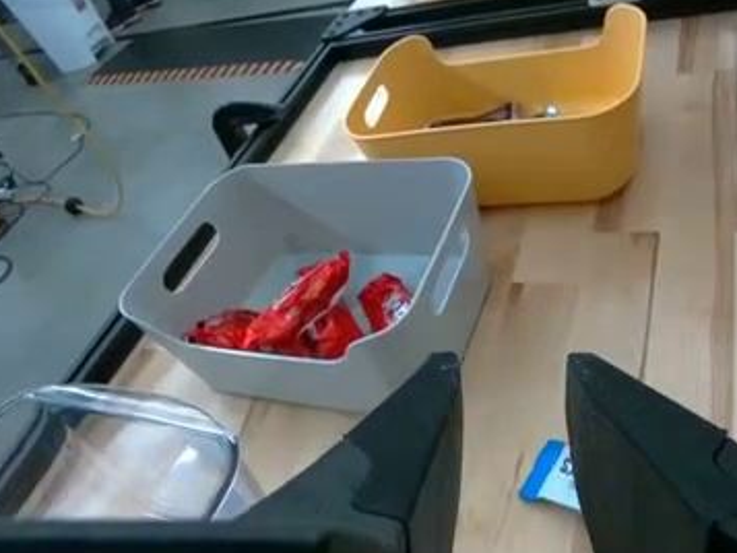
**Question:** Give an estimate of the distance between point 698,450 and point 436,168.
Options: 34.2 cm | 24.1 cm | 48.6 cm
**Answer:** 34.2 cm

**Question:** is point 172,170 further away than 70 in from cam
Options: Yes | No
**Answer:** Yes

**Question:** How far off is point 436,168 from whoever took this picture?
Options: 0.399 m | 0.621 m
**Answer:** 0.399 m

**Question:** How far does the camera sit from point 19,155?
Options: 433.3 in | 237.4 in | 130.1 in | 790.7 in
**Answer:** 130.1 in

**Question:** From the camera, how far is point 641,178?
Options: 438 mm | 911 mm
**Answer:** 438 mm

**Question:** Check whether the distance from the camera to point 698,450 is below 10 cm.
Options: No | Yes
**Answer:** Yes

